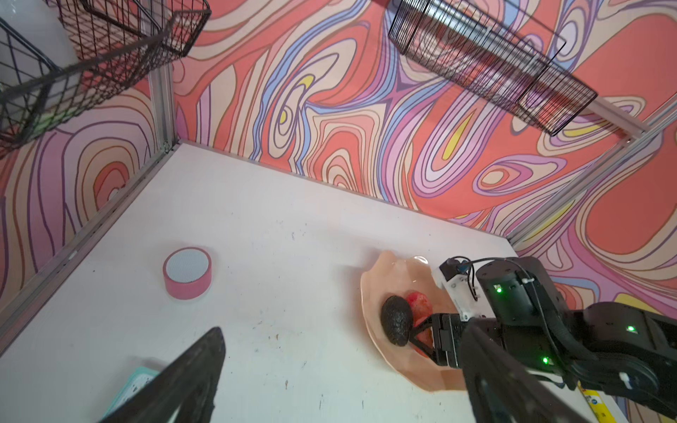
- The distance from the gripper fingertips to the pink round speaker is what? Reply in plain English.
- The gap between the jaw tips and the pink round speaker is about 0.339 m.
